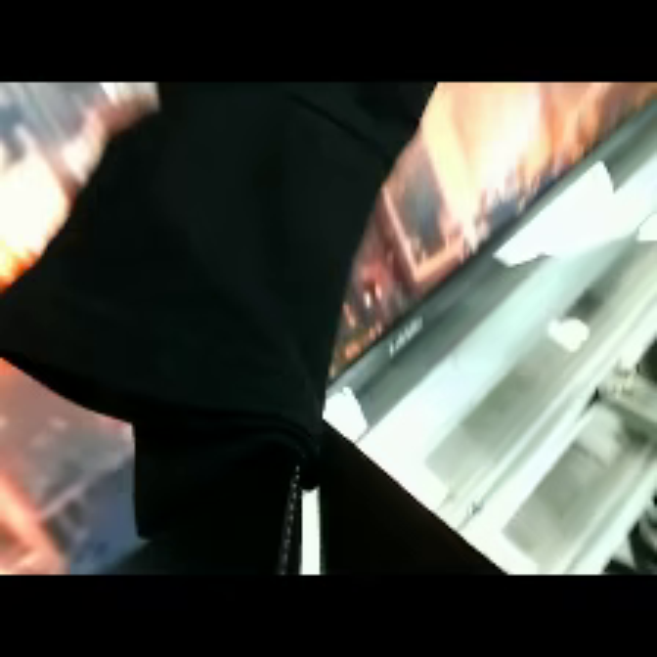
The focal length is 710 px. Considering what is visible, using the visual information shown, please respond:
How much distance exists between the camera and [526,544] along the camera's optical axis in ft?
1.671

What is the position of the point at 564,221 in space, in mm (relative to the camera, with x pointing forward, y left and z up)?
(467, -171, 79)

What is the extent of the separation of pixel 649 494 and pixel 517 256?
0.247m

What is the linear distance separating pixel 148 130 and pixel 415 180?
0.161 metres

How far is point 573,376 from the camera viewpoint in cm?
46.9

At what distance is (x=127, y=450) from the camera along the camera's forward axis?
0.298m

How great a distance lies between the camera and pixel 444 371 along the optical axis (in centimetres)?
40.4

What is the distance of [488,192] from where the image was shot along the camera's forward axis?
1.359 ft

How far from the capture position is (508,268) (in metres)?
0.437

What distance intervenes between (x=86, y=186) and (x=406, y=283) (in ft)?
0.607

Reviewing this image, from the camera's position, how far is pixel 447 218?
397 mm

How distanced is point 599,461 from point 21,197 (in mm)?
463

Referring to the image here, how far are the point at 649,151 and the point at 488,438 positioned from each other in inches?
10.01

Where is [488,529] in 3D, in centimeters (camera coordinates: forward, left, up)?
(46.6, -12.0, -12.6)

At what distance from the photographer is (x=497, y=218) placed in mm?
424

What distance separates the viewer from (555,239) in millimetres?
462

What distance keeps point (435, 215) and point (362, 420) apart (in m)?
0.120

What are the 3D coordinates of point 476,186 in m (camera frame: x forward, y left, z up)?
(0.407, -0.098, 0.089)

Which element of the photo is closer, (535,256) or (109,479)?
(109,479)

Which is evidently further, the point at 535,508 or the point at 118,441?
the point at 535,508
